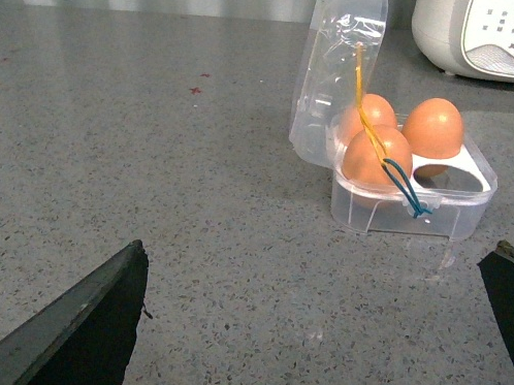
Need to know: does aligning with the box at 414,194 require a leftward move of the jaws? nope
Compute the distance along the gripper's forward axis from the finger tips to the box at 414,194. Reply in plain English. Measured along the approach axis, the fingertips are short of the box at 414,194 by 11.5 cm.
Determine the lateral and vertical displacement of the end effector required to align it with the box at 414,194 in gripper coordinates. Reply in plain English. The in-plane displacement from the gripper axis to the box at 414,194 amounts to 6.8 cm to the right and 5.8 cm down.
